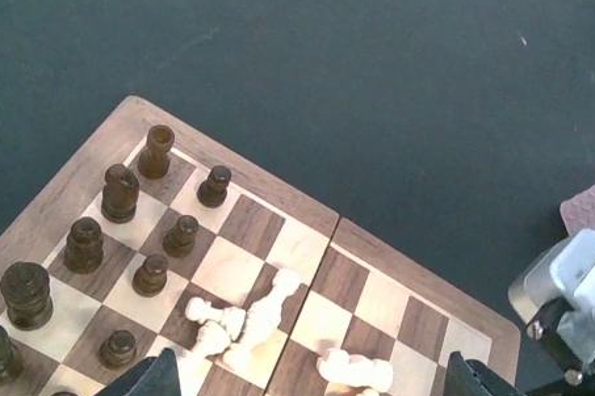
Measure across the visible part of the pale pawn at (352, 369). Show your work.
Actual size ≈ 4.1 cm
Edges: (317, 360), (392, 380)
Size in the image = √((392 − 317)² + (380 − 360)²) = 78 px
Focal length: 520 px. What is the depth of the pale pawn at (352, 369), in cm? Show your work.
Depth = focal length × actual size / size in the image = 520 × 4.1 / 78 = 27.3 cm
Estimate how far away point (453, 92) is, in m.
0.458
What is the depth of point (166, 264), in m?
0.234
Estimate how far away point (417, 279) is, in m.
0.318
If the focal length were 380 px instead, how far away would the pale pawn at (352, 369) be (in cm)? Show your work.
Depth = focal length × actual size / size in the image = 380 × 4.1 / 78 = 20.0 cm
